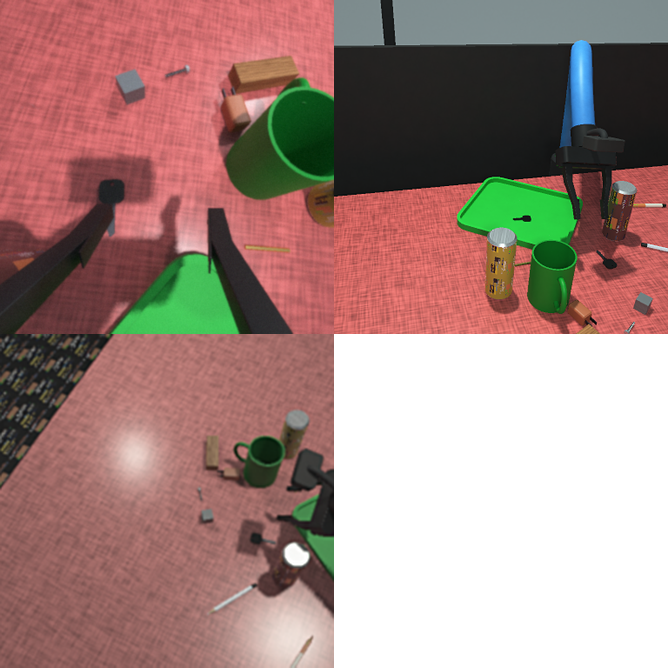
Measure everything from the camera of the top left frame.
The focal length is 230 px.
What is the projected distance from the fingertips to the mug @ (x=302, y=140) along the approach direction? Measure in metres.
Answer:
0.127 metres
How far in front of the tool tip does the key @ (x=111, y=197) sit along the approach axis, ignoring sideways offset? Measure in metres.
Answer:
0.087 metres
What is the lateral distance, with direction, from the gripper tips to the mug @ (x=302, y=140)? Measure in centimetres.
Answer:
right by 13.2 centimetres
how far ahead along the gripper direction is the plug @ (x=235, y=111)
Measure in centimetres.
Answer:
15.6 centimetres
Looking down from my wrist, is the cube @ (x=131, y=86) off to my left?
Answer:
yes
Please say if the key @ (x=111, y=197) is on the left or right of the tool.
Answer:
left
